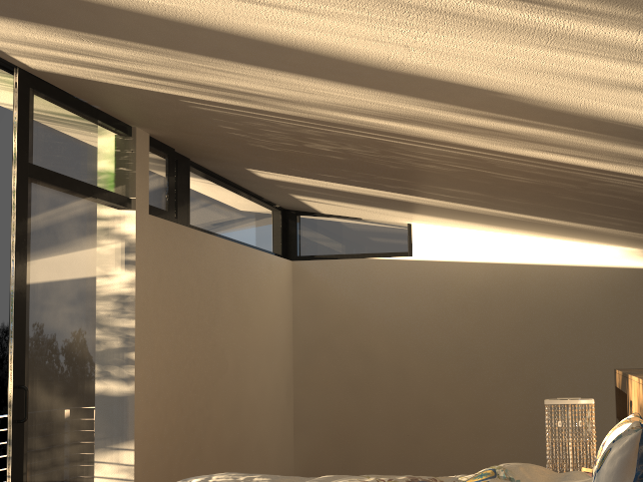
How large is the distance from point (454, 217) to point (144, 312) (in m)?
2.82

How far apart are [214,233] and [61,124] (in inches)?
83.5

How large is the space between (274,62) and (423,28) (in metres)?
0.87

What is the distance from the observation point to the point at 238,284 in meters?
6.89

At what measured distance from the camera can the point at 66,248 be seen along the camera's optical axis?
4.72 metres

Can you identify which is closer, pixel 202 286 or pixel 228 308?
pixel 202 286

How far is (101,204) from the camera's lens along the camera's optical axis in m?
5.07

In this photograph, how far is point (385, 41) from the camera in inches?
121

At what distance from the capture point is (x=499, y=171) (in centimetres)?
499

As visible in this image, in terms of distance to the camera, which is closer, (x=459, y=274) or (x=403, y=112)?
(x=403, y=112)

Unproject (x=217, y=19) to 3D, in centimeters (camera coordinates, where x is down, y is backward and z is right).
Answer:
(-77, -318, -35)

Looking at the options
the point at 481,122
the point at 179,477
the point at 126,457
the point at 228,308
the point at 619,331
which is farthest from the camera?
the point at 619,331

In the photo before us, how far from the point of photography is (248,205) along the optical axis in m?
7.45

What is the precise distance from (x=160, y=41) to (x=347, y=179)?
268 cm

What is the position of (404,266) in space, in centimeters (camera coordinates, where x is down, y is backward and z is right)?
(23, -793, 75)

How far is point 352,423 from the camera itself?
310 inches

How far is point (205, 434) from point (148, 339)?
1.05 metres

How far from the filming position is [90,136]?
197 inches

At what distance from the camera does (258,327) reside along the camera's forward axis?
726cm

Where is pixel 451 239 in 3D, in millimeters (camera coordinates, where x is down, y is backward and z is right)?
(-20, -7840, 1163)

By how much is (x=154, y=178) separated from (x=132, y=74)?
159 cm

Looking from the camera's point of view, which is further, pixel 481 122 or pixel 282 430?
pixel 282 430

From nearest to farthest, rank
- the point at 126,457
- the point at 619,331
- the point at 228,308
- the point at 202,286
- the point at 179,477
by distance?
the point at 126,457 → the point at 179,477 → the point at 202,286 → the point at 228,308 → the point at 619,331
